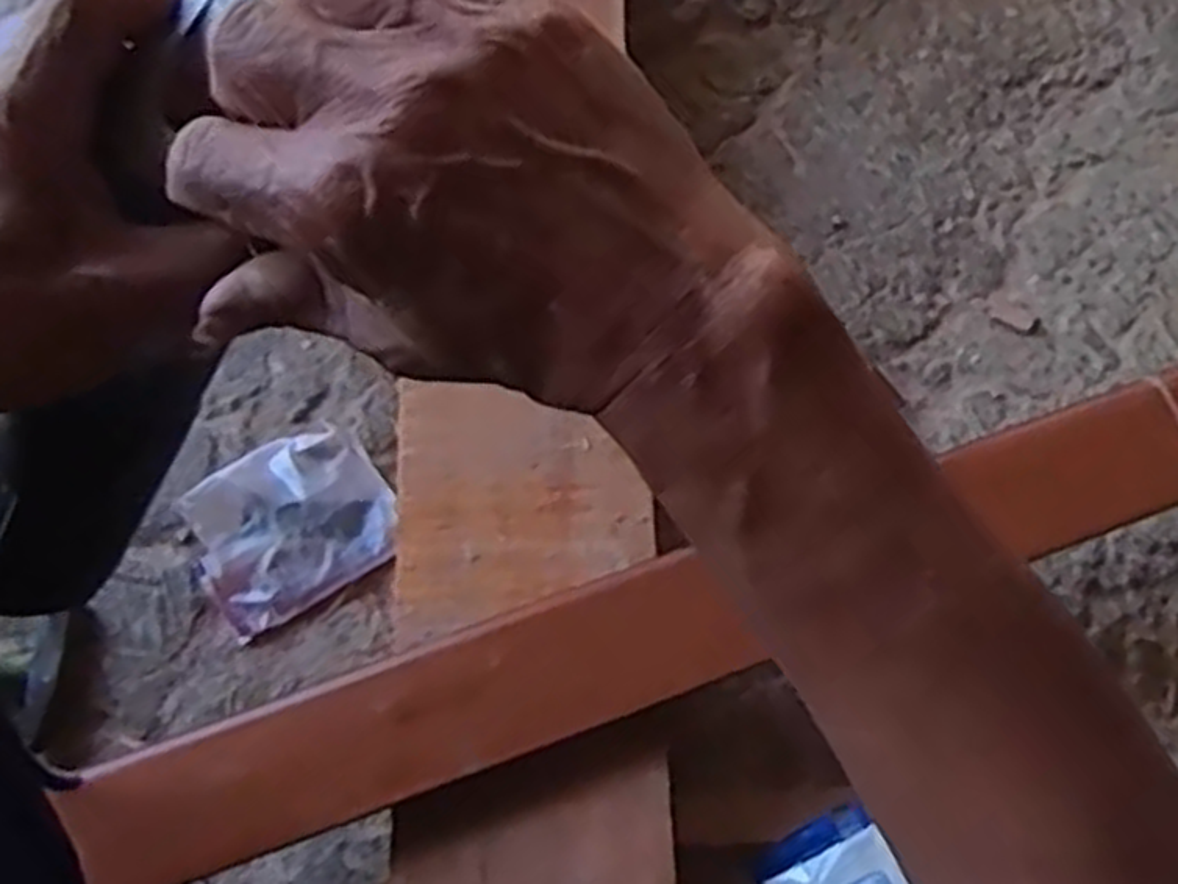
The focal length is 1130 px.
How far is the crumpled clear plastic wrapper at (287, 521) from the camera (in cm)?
73.6
